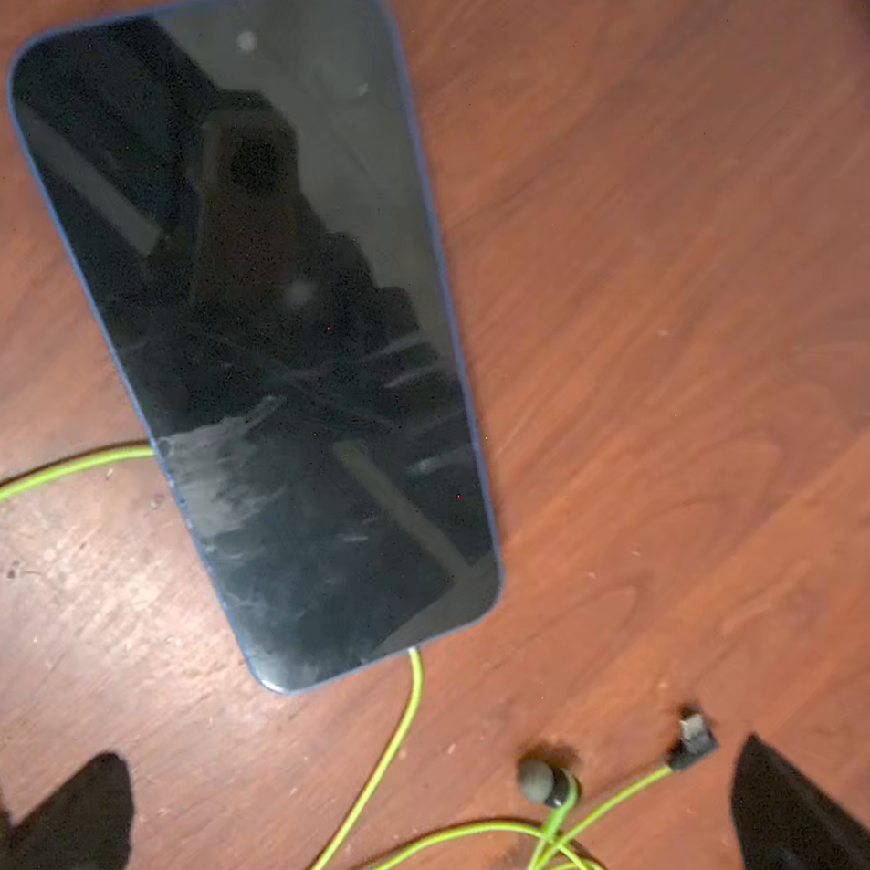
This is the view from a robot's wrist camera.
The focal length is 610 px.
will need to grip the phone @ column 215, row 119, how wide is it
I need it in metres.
0.077m
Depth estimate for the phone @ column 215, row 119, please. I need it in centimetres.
12.7cm
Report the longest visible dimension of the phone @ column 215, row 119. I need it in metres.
0.158m
